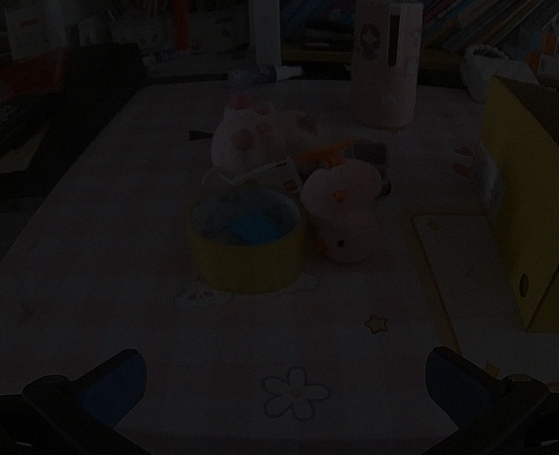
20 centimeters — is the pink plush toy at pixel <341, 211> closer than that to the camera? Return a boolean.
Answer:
False
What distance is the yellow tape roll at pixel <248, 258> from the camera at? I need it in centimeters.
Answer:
30.1 centimeters.
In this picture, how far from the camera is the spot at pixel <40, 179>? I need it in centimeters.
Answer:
47.7 centimeters.
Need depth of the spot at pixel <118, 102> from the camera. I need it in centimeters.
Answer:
62.7 centimeters.
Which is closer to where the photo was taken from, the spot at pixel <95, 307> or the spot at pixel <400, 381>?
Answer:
The spot at pixel <400, 381>.
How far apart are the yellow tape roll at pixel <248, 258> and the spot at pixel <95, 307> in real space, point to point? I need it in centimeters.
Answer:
12.5 centimeters.
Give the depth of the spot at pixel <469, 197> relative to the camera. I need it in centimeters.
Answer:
41.6 centimeters.
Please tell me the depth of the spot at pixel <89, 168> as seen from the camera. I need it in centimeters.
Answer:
48.2 centimeters.
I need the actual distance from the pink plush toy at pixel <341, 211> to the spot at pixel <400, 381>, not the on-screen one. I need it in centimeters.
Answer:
12.7 centimeters.
